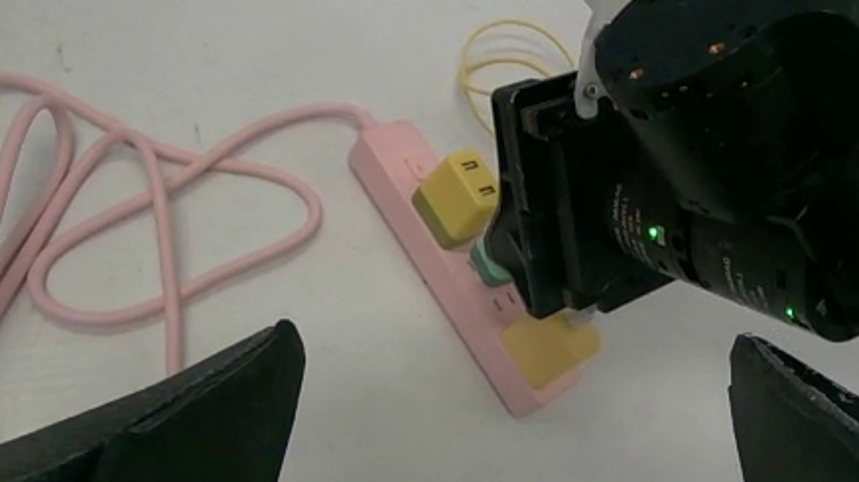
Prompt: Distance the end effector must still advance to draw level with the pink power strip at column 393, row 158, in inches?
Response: approx. 10.5 inches

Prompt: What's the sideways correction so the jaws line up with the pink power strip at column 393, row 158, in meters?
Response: left by 0.091 meters

